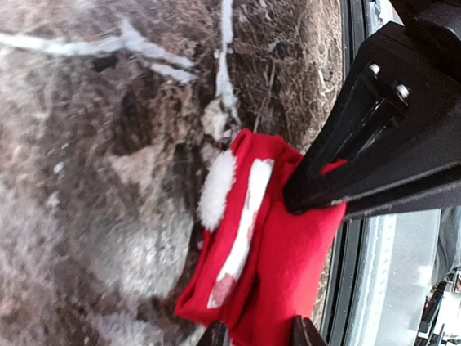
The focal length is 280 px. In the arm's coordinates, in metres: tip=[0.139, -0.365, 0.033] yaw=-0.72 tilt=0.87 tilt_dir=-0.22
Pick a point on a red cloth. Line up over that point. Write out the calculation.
Red cloth: pixel (274, 290)
Where the gripper would land: (260, 328)
Gap right in the image ≈ 0.004 m
Gap up in the image ≈ 0.015 m
Image right, in the arm's axes = (cos(yaw), sin(yaw)) = (cos(-0.72), sin(-0.72)) = (0.752, -0.659)
Image up, in the arm's axes = (-sin(yaw), cos(yaw)) = (0.659, 0.752)
Move = gap right × image right + gap up × image up = 0.004 × (0.752, -0.659) + 0.015 × (0.659, 0.752) = (0.013, 0.009) m
Target = tip + move = (0.139, -0.365) + (0.013, 0.009) = (0.152, -0.356) m
Length of the move = √(0.013² + 0.009²) = 0.016 m
Lined up before the move (within 0.02 m)? 0.016 < 0.02, so yes
